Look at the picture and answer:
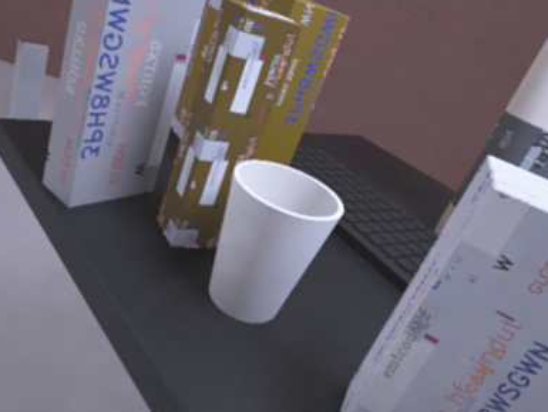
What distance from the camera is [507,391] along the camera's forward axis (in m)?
0.205

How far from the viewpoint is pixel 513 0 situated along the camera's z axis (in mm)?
2478

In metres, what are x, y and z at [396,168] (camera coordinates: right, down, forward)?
(0.191, -0.059, 0.767)

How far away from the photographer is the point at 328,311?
360mm

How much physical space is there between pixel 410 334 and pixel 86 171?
0.831 ft

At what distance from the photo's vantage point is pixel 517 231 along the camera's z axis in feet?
0.607

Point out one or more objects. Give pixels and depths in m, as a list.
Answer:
- box [225,119]: 0.316 m
- cup [268,237]: 0.277 m

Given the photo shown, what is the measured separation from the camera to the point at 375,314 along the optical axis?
0.380 meters

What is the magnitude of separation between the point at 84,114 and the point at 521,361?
0.947 ft

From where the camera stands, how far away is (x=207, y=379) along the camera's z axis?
0.261 m

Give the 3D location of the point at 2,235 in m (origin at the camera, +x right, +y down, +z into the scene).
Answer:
(-0.761, 0.084, 1.265)

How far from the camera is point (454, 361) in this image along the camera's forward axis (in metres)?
0.209

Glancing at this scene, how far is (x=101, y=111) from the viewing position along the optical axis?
327 mm
